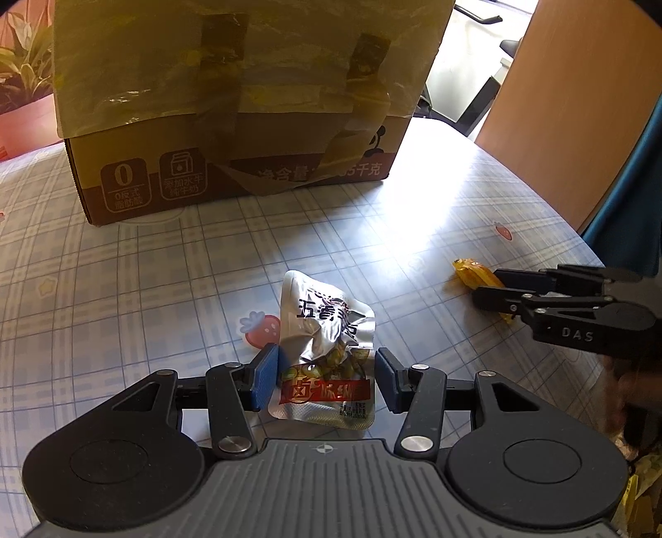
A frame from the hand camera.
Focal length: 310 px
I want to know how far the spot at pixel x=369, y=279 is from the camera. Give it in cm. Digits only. 22.3
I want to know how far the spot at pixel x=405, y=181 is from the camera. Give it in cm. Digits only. 33.3
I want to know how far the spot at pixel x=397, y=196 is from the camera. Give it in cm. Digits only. 30.7
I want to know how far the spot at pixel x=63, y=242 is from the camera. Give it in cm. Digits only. 17.6
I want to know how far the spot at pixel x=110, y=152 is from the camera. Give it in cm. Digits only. 15.5
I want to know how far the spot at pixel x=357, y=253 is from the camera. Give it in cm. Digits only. 23.9
